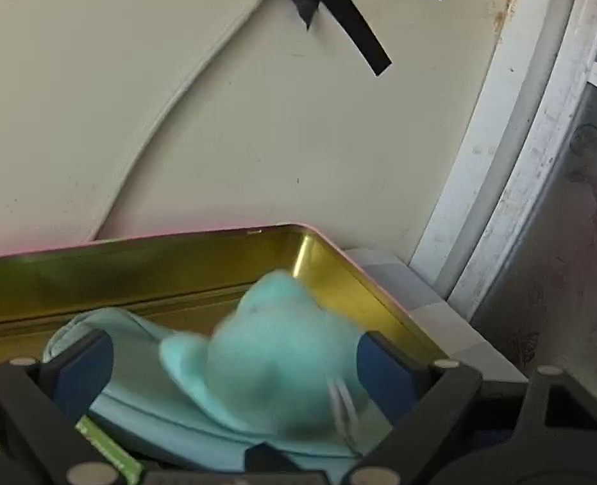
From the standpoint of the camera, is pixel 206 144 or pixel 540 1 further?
pixel 540 1

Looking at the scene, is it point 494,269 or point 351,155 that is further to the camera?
point 494,269

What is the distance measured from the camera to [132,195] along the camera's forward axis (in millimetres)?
315

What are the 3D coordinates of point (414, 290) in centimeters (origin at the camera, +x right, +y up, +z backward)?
(11.2, -4.6, -45.2)

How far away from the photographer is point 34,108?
0.788 ft

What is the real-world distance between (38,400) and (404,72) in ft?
1.267

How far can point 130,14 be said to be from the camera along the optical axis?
0.241 meters

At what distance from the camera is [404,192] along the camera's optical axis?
1.603 feet

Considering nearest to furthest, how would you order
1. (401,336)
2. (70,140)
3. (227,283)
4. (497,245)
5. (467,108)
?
(70,140)
(401,336)
(227,283)
(467,108)
(497,245)

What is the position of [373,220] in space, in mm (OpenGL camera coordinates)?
(77, 22, -486)

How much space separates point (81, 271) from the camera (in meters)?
0.287

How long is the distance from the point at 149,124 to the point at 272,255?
0.457 feet

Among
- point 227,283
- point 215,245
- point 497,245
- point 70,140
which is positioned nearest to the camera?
point 70,140

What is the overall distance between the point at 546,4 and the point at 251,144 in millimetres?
324

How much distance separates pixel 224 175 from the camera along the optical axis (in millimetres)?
349

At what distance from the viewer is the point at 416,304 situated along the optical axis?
0.434 m

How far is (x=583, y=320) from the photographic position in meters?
0.456

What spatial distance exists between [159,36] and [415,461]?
0.267 meters

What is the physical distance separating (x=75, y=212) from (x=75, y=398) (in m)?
0.222

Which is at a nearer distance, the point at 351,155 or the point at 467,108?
the point at 351,155

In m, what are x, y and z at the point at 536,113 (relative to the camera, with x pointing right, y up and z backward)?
(0.259, 0.133, -0.455)

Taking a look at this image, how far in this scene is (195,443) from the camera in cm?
19.1

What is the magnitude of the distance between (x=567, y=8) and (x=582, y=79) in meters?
0.074
